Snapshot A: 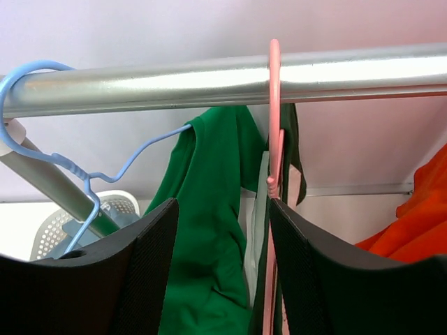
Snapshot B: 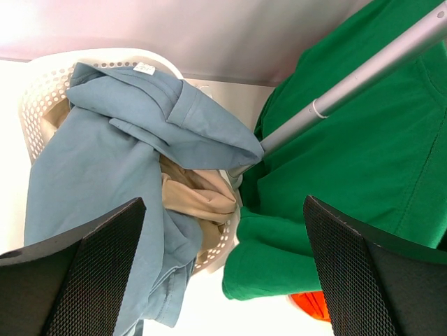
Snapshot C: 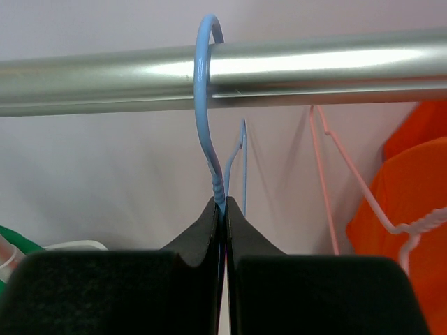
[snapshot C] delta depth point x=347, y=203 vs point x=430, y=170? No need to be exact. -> about 21 centimetres
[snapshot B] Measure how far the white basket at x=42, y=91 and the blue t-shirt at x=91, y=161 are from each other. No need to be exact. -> about 16 centimetres
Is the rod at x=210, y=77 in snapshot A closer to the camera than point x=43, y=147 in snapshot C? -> yes
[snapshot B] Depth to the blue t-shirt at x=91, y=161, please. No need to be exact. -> about 33 centimetres
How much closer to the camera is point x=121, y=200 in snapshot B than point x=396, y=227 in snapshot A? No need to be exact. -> 6 centimetres
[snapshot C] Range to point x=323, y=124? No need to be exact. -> about 36 centimetres
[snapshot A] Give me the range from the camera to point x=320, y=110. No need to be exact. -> about 45 centimetres
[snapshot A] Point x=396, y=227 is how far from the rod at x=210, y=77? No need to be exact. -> about 37 centimetres
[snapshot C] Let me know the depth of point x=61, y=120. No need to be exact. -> about 40 centimetres
